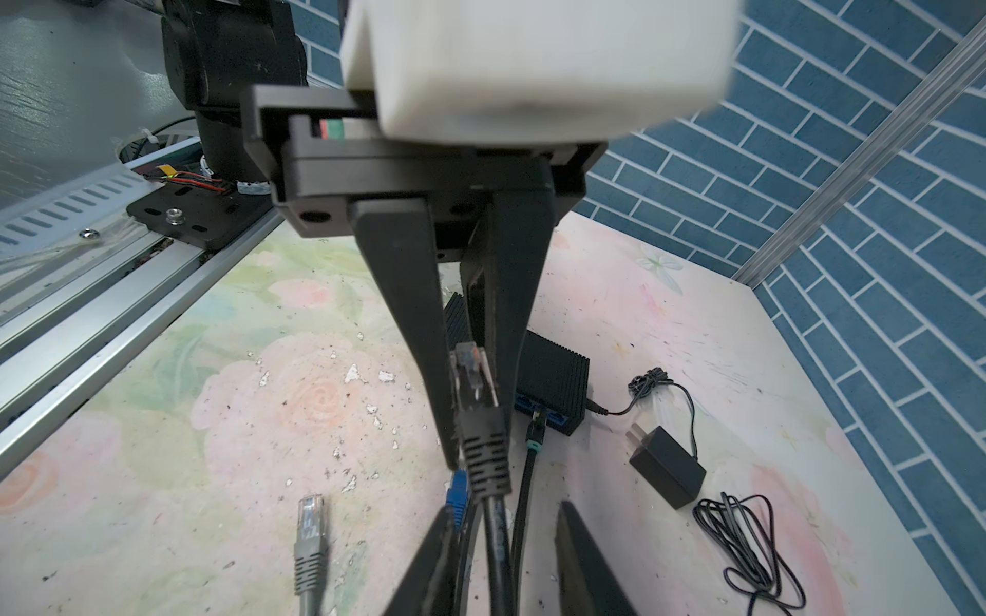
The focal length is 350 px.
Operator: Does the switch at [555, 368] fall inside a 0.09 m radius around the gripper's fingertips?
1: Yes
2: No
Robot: 2: No
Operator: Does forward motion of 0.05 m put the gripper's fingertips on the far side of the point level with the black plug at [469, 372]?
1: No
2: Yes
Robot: 2: Yes
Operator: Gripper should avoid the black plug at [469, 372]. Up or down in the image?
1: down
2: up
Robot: 1: down
